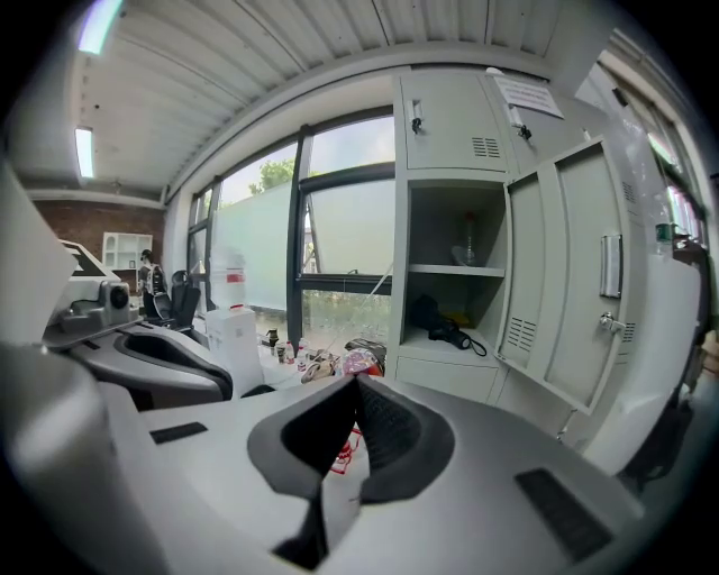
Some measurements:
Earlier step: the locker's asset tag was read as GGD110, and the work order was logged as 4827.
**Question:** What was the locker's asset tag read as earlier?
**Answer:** It was GGD110.

**Question:** Depth of the surface at 266,231 from the viewer in metres?
**Answer:** Approximately 1.539 meters.

**Question:** how much farther is the surface at 415,249 compared to the spot at 446,329
[metres]
**Answer:** Around 0.298 meters deeper.

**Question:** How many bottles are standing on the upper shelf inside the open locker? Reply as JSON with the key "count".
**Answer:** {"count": 1}

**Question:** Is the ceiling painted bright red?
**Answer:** No, the ceiling is a pale whitish colour.

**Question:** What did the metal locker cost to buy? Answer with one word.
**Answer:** Unknown

